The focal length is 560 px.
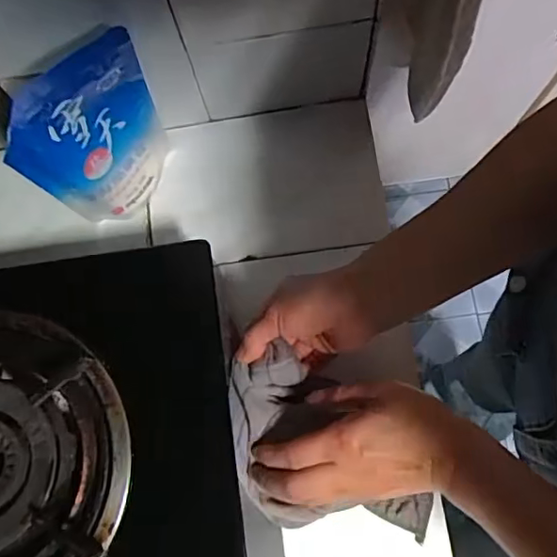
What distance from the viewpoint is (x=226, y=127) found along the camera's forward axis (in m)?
0.550

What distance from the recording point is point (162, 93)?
50.4cm

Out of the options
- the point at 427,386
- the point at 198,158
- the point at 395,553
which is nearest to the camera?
the point at 395,553

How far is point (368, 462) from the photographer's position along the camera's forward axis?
1.244 feet

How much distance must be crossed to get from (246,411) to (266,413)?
0.051 feet

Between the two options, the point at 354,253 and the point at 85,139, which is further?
the point at 354,253

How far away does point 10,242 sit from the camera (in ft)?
1.755

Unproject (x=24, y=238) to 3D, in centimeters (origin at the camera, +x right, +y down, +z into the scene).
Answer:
(-23.7, -3.8, 53.6)

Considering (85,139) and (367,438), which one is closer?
(367,438)

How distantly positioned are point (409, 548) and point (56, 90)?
45.9 centimetres

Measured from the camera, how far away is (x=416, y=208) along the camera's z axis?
4.194 feet

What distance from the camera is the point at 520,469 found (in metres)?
0.338

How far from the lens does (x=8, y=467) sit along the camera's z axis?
431 mm

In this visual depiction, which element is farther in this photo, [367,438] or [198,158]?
[198,158]

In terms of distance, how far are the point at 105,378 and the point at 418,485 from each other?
0.240m

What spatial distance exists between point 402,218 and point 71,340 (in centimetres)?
94.0

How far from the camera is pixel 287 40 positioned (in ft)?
1.483

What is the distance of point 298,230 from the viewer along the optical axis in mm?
529

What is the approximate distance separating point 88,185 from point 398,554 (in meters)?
0.406

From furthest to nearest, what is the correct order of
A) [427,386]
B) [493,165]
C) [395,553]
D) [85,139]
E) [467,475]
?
[427,386] → [395,553] → [85,139] → [493,165] → [467,475]

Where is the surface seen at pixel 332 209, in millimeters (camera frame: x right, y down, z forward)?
(51, -65, 528)

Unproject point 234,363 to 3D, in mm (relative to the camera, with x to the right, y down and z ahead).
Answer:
(-34, 66, 441)

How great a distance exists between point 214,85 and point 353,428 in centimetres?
31.4
